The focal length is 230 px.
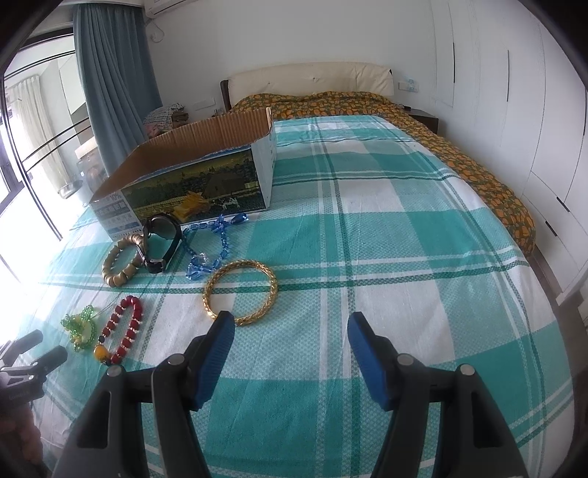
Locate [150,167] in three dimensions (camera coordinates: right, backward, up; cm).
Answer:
(-29.7, -39.0, 18.6)

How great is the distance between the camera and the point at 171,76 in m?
1.64

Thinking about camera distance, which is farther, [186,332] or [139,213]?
[139,213]

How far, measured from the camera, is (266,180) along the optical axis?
9.82 inches

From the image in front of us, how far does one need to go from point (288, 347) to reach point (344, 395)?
5.3cm

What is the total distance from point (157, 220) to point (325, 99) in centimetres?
202.3

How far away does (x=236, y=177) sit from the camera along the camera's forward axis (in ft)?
0.77

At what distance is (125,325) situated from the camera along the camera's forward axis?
0.18 m

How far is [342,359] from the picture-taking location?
0.14 metres

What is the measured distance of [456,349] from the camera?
0.12 m

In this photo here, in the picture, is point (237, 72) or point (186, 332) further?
point (237, 72)

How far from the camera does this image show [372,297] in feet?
0.55

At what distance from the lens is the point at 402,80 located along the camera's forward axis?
1.66 meters

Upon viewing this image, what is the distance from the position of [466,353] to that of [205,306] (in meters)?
0.21

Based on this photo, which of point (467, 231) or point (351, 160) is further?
point (351, 160)

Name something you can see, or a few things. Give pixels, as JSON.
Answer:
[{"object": "gold bangle", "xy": [241, 292]}]

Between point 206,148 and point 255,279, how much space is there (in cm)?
31.7

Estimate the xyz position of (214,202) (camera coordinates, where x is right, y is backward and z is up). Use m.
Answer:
(-0.090, -0.255, 0.062)
